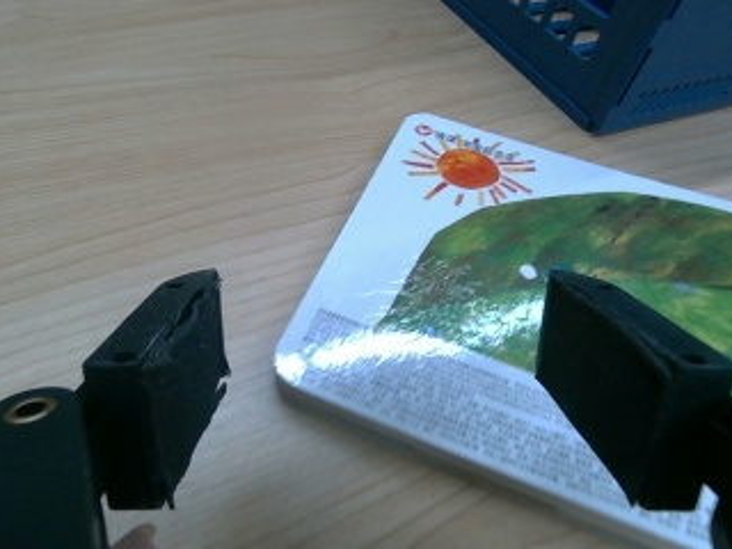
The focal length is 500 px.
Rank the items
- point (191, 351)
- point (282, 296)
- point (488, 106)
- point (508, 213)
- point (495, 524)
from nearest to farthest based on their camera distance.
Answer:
1. point (191, 351)
2. point (495, 524)
3. point (282, 296)
4. point (508, 213)
5. point (488, 106)

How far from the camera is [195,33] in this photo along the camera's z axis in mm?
247

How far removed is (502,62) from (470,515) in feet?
0.715

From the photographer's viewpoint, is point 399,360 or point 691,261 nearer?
point 399,360

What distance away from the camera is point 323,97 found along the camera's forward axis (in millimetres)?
222

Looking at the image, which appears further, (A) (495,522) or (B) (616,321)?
(A) (495,522)

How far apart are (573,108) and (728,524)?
203 mm

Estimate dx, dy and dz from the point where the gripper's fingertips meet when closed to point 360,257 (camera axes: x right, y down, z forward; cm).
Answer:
(-0.4, -1.3, 4.4)

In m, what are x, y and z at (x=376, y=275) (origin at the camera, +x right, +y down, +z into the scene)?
(0.003, 0.000, 0.153)

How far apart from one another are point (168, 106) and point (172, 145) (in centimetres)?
2.7

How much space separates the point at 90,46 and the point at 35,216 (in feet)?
0.374

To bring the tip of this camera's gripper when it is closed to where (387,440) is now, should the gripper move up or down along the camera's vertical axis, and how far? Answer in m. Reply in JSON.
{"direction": "down", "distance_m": 0.036}

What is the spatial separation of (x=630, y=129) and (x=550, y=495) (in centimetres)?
18.0

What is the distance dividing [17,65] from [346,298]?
0.655 feet

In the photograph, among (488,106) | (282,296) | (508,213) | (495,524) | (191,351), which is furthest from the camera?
(488,106)

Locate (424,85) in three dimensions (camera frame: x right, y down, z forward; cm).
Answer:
(2.7, -8.9, 23.6)

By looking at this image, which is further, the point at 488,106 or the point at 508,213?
the point at 488,106

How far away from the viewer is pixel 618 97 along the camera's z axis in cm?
21.0

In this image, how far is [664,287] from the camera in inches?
6.40

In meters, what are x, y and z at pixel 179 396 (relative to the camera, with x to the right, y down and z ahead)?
(-0.028, 0.018, 0.072)

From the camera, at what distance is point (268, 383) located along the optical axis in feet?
0.452

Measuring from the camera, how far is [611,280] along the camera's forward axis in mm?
162

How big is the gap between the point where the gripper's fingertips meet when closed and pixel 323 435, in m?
0.041

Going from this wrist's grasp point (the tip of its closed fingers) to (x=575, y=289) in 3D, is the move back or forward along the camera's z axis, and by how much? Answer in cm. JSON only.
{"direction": "back", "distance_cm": 2.7}

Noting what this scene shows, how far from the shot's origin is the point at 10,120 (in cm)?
19.4

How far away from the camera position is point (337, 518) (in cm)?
11.9

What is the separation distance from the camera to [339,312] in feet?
0.470
